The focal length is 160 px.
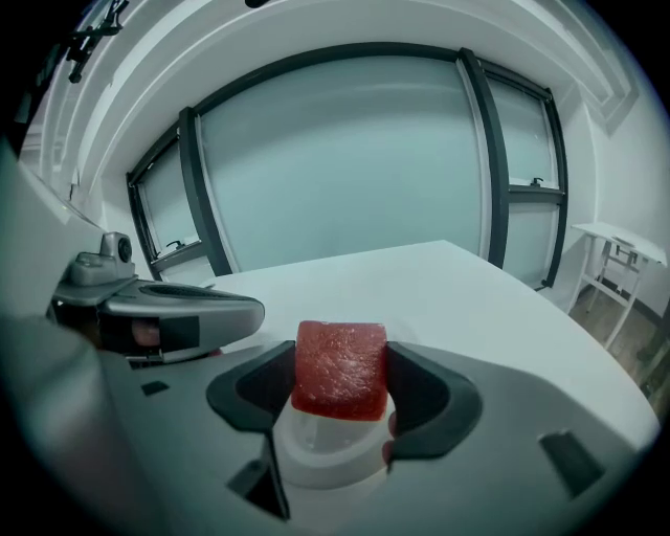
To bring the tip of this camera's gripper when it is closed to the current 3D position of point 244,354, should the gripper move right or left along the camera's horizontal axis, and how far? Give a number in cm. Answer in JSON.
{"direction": "left", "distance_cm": 4.0}

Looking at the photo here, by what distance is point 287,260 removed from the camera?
0.890 metres

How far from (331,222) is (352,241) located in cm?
14.8

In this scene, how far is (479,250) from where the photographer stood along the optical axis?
81.1 cm

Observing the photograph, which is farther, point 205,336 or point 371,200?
point 371,200

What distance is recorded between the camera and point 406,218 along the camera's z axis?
0.772 metres

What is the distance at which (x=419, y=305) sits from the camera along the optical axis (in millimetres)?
230

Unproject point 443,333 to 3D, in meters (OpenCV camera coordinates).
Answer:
(0.132, 0.082, 0.172)

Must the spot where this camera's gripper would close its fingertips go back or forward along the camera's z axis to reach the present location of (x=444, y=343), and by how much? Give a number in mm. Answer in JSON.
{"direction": "forward", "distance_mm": 52}

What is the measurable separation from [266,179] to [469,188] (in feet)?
3.597

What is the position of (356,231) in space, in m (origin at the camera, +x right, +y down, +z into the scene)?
(0.092, -0.191, 0.812)

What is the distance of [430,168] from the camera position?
2.171 ft

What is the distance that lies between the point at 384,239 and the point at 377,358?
0.794 metres

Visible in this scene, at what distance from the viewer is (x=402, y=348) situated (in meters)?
0.081

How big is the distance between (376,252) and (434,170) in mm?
628

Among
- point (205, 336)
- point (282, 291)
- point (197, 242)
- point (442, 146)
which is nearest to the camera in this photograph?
point (205, 336)

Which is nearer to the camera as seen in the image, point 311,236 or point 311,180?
point 311,180

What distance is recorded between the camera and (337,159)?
674 mm

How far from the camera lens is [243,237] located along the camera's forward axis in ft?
2.761

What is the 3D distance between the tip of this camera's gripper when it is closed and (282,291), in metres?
0.283

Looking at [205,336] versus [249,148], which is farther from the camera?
[249,148]

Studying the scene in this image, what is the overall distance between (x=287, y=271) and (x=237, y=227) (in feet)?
2.025

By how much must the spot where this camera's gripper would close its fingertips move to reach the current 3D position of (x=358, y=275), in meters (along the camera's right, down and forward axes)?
(0.052, -0.036, 0.252)

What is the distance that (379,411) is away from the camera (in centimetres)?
7.5

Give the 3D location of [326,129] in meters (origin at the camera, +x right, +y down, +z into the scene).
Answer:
(-0.061, -0.665, 0.615)

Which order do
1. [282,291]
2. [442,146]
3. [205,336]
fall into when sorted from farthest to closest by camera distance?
[442,146], [282,291], [205,336]

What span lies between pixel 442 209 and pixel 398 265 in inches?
25.27
